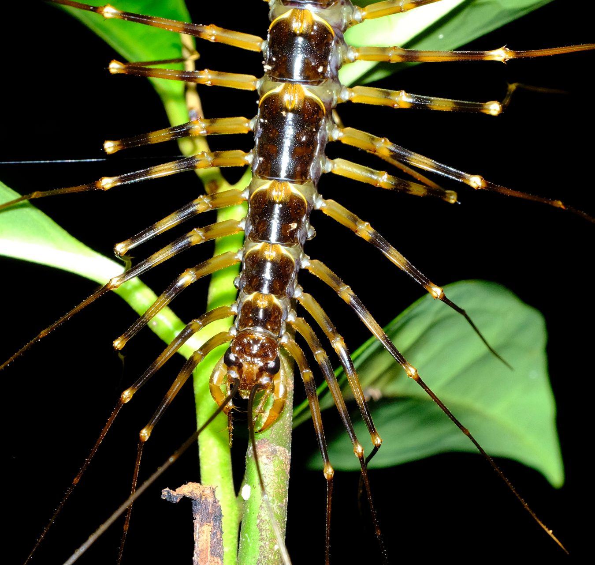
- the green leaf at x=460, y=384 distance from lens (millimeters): 89
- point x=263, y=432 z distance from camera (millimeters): 76
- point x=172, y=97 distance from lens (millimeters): 87
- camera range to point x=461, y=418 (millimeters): 89
